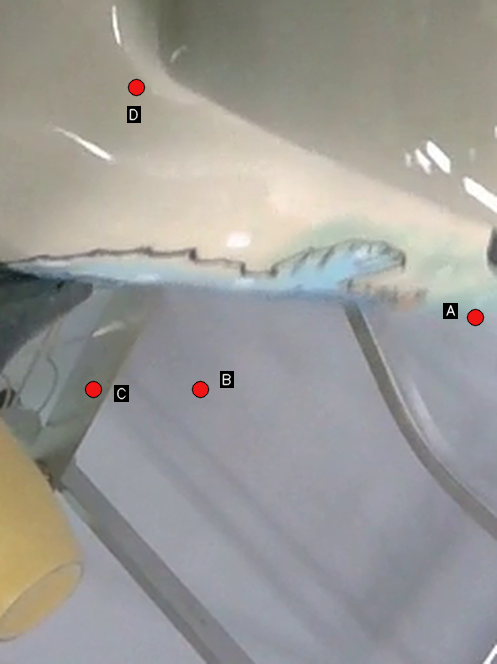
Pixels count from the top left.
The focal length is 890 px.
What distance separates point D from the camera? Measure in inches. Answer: 3.6 inches
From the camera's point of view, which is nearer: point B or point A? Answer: Point A
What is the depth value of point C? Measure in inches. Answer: 21.8 inches
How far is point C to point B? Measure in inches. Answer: 5.7 inches
